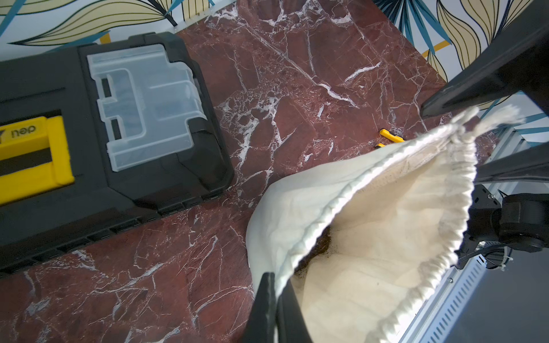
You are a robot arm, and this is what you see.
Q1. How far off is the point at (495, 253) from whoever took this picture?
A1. Somewhere near 43.9cm.

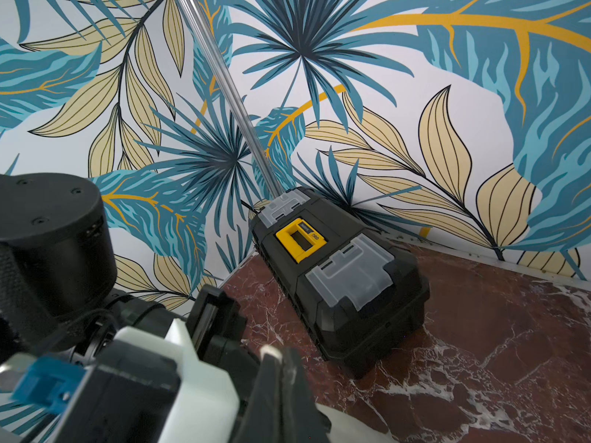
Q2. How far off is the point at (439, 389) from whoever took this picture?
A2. Somewhere near 42.4cm.

